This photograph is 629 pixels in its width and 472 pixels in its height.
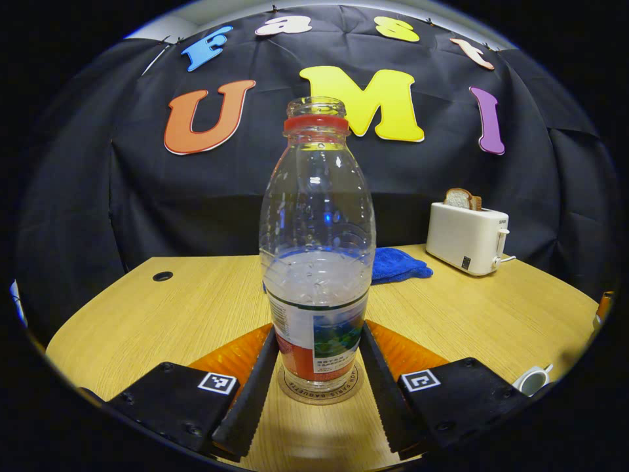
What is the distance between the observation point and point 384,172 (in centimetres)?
54.2

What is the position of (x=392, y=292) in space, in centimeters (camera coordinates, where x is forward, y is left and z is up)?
(34.1, -13.8, -11.4)

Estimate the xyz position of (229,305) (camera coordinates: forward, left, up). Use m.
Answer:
(0.315, 0.144, -0.131)

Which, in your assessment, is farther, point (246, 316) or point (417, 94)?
point (417, 94)

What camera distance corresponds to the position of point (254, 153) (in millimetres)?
513

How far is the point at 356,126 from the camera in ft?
1.654

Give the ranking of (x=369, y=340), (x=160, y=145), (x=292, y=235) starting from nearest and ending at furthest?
(x=292, y=235), (x=369, y=340), (x=160, y=145)

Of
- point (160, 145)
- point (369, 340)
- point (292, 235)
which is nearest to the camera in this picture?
point (292, 235)

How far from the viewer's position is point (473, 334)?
0.643ft

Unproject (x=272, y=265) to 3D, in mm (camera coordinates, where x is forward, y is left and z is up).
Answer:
(94, 20, -16)

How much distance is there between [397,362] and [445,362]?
0.087ft

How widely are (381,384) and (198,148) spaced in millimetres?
670

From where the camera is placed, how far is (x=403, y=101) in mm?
484

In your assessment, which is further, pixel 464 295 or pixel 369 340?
pixel 464 295

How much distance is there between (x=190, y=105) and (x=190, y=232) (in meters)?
0.475

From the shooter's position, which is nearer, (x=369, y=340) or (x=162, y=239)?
(x=369, y=340)

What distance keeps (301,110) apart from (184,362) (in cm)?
29.9

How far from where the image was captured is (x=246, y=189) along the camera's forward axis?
53.3 cm

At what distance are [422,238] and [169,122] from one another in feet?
3.079

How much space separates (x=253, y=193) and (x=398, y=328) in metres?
0.488

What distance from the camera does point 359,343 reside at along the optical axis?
12.6 centimetres

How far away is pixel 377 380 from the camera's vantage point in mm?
76

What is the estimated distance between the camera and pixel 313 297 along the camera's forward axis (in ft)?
0.295
